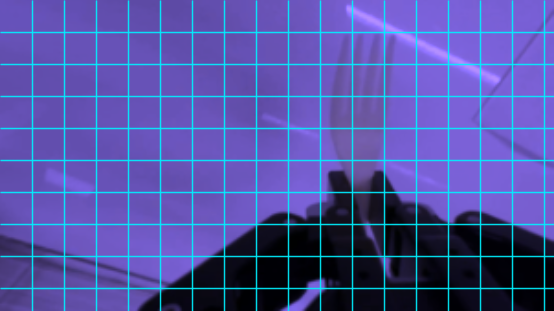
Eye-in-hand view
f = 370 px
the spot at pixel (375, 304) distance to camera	77mm.
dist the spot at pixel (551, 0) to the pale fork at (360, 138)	129mm.
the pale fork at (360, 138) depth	160mm.
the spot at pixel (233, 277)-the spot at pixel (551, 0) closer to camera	The spot at pixel (233, 277).
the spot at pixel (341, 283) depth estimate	86mm.
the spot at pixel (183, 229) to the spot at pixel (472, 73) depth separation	63mm.
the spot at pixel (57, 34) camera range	204mm.
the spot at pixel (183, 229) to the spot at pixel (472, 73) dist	211mm.
